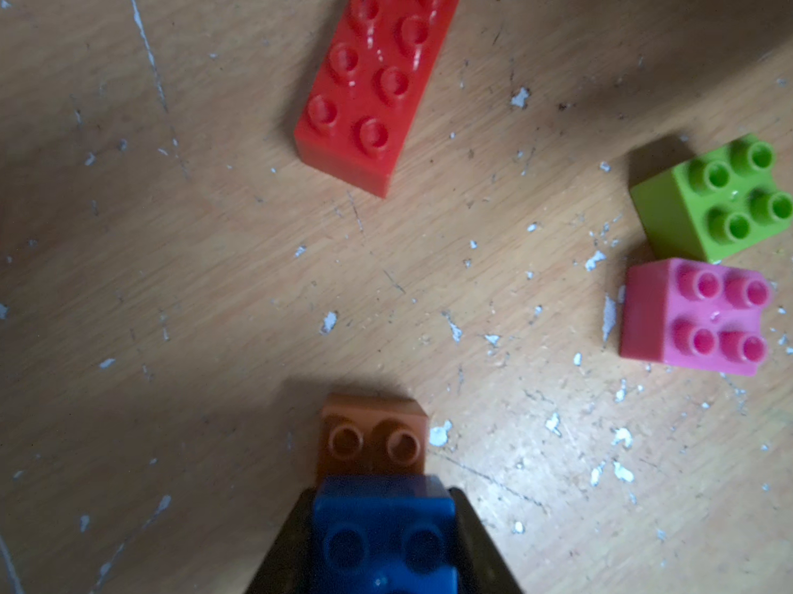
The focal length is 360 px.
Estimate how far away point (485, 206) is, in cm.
12.9
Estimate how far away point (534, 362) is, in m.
0.128
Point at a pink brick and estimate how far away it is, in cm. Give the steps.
Pixel: (692, 310)
Opposite edges: (690, 367), (704, 263)
Span in pixels = √((704 - 690)² + (367 - 263)²) = 105 px
True span ≈ 3.1 cm
Distance from the camera = focal length × true span / span in pixels = 360 × 3.1 / 105 = 10.6 cm
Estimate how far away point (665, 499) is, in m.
0.130
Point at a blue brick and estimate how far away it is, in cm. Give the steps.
Pixel: (382, 539)
Opposite edges: (311, 546), (453, 546)
Span in pixels = 453 - 311 = 142 px
True span ≈ 3.0 cm
Distance from the camera = focal length × true span / span in pixels = 360 × 3.0 / 142 = 7.6 cm
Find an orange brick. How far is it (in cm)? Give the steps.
Pixel: (372, 430)
Opposite edges: (320, 437), (425, 445)
Span in pixels = √((425 - 320)² + (445 - 437)²) = 105 px
True span ≈ 2.8 cm
Distance from the camera = focal length × true span / span in pixels = 360 × 2.8 / 105 = 9.6 cm
